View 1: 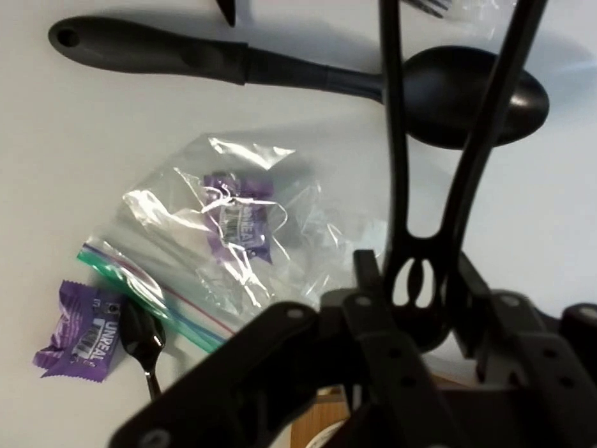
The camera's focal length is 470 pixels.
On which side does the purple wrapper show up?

Left

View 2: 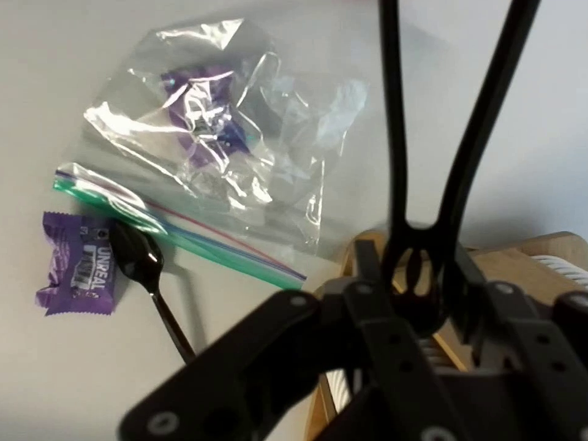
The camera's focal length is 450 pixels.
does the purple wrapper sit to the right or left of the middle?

Left

